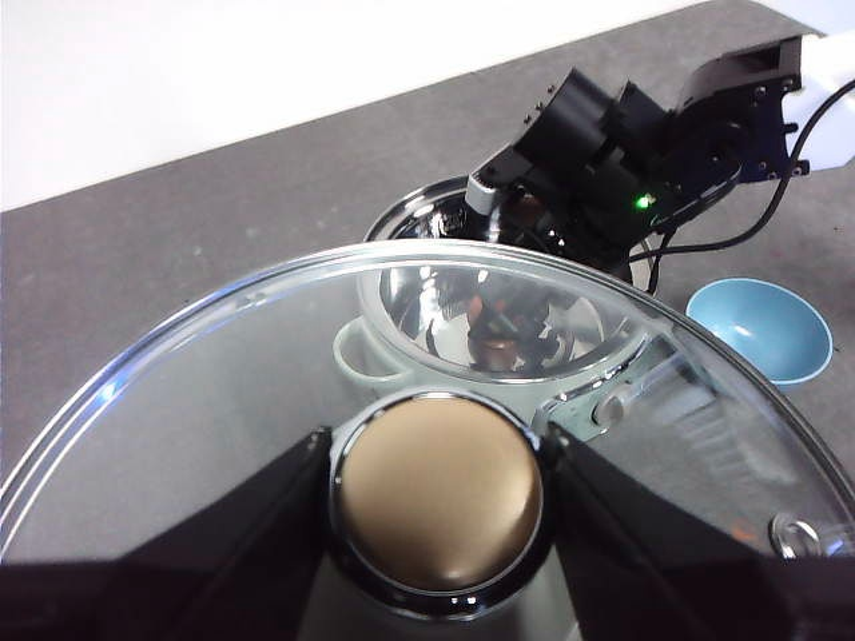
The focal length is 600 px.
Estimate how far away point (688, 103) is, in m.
0.341
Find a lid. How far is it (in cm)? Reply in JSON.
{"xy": [269, 402], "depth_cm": 19.6}
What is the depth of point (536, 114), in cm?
37.0
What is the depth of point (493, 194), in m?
0.415
